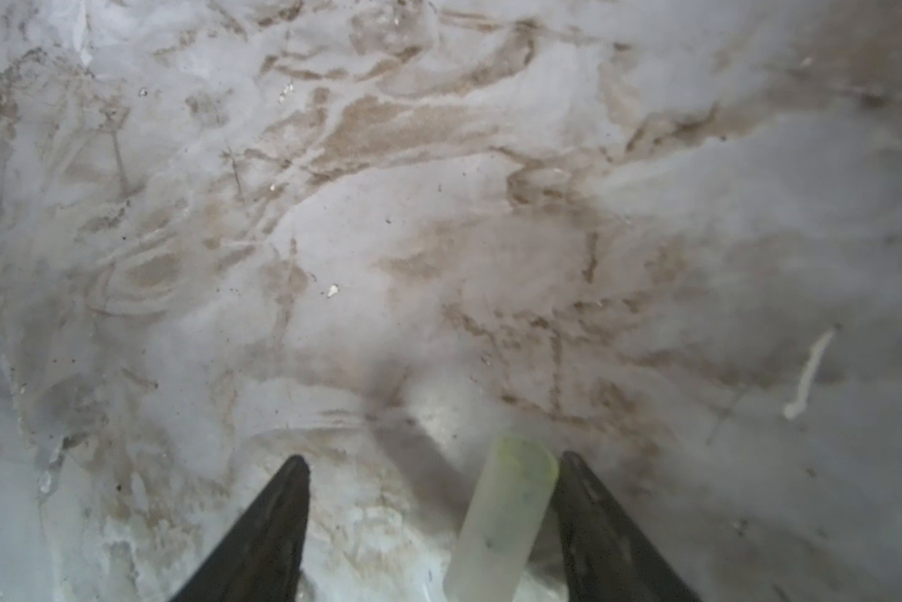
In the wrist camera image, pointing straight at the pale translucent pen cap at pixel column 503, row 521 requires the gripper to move down.
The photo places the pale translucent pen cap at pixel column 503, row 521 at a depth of 10 centimeters.
